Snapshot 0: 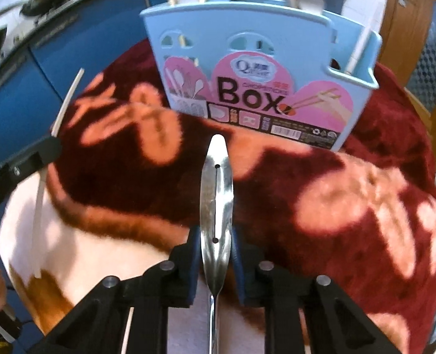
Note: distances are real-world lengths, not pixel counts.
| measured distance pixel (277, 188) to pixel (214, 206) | 5 cm |
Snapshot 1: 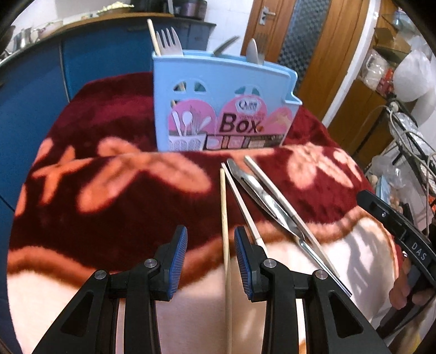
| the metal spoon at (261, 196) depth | 17 cm |
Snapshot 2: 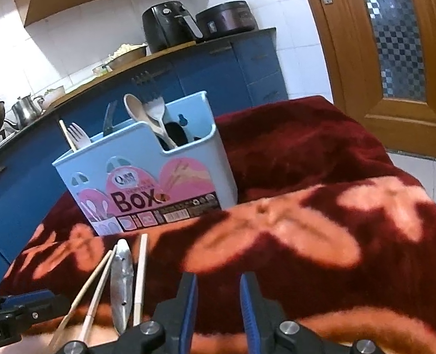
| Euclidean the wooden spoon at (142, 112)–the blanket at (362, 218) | 24 cm |
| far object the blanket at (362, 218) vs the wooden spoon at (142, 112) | the wooden spoon |
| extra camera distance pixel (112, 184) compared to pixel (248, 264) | 7 cm |
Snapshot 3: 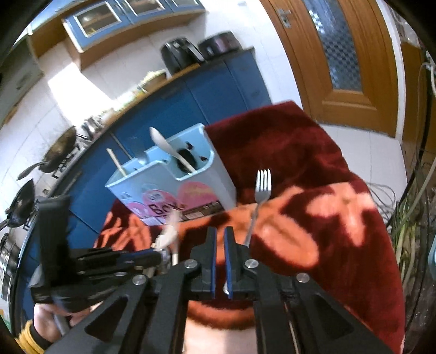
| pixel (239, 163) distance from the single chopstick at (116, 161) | 23 cm |
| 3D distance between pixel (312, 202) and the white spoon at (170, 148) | 20 cm |
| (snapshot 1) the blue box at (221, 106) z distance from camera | 17 cm |
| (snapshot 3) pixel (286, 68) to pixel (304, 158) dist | 125 cm |
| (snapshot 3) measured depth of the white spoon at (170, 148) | 23 cm |
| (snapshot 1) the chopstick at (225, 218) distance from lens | 15 cm |
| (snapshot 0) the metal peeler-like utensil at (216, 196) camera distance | 13 cm |
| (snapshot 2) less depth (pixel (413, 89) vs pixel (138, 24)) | pixel (413, 89) |
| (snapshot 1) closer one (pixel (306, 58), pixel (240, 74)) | pixel (240, 74) |
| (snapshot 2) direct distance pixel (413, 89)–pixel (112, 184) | 141 cm |
